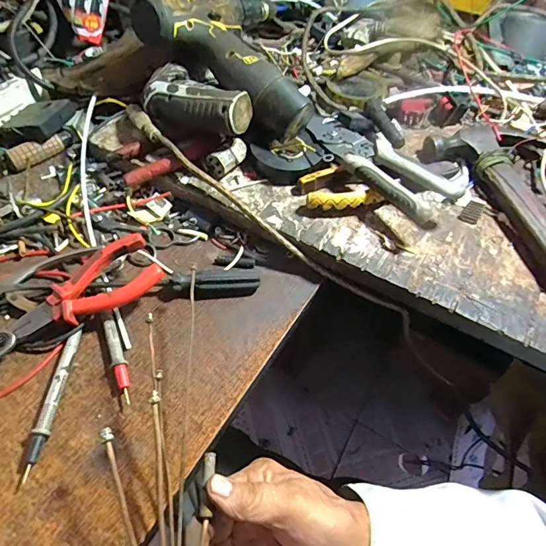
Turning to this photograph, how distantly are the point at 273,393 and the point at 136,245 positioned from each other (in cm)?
87.4

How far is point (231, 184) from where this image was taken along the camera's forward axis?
16.48 inches

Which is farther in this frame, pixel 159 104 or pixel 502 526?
pixel 159 104

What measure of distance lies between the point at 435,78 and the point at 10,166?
52.5cm

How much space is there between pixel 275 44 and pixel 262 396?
2.794 ft

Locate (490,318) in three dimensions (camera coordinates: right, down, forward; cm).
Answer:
(17.9, 3.7, 34.8)

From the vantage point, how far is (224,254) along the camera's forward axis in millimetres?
404

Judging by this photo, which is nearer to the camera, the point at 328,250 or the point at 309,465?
the point at 328,250

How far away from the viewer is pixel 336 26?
0.578 metres

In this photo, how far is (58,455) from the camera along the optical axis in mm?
294

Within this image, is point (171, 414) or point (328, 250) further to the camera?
point (328, 250)

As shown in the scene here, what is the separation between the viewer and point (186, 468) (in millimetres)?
297

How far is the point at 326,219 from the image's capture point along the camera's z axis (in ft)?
1.307

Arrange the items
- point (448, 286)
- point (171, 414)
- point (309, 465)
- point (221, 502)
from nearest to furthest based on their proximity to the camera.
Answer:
point (221, 502) → point (171, 414) → point (448, 286) → point (309, 465)

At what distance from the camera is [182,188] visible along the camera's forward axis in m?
0.417

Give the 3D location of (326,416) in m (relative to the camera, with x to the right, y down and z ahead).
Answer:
(0.144, 0.386, 1.145)

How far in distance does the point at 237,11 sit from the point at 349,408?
3.221ft

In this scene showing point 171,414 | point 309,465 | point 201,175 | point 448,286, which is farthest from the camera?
point 309,465

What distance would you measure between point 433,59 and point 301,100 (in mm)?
286

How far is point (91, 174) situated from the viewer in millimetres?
435

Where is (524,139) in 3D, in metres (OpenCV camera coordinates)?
(0.272, -0.145, 0.458)

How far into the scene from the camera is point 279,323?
14.53 inches

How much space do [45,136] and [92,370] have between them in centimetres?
26.1
